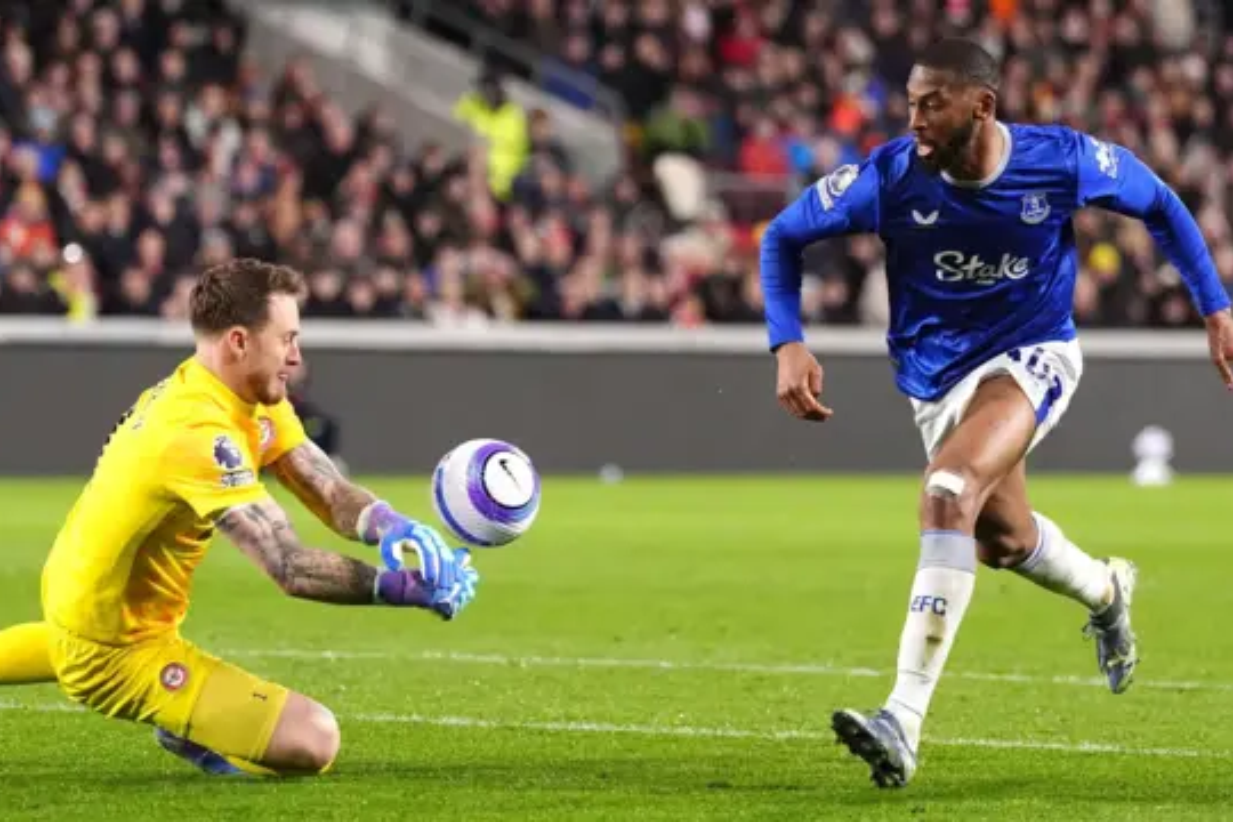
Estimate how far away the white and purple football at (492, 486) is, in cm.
1441.4
